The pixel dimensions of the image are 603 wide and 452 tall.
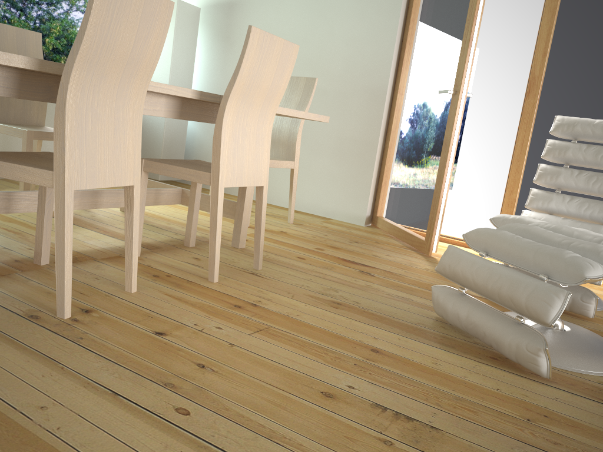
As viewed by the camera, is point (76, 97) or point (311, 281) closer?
point (76, 97)

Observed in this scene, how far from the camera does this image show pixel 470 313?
1870 mm

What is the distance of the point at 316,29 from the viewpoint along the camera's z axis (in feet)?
13.5

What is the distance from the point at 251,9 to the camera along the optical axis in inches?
173

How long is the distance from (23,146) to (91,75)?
1.61m

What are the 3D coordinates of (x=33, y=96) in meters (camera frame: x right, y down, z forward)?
(-0.87, -0.37, 1.69)

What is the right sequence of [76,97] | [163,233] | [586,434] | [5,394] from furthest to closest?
[163,233]
[76,97]
[586,434]
[5,394]

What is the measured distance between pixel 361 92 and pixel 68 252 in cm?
284

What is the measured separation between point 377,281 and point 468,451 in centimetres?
134

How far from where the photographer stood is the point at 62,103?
4.89 ft

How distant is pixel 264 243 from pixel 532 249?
5.01 feet

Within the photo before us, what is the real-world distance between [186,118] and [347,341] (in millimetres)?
1181

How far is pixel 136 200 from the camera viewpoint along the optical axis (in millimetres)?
1840

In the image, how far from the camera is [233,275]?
2267 millimetres

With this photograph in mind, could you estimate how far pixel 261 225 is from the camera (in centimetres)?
238

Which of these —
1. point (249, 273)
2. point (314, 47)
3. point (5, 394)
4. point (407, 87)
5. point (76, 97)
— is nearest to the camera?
point (5, 394)

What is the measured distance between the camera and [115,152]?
1.71m

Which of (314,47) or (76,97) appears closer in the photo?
(76,97)

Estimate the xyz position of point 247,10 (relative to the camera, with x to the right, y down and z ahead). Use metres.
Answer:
(-0.46, -1.69, 4.42)

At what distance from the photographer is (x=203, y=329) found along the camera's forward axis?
5.42 feet

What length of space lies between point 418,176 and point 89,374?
261cm

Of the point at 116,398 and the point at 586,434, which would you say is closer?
the point at 116,398

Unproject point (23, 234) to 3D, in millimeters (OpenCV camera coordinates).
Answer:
(-1282, 112, 2410)
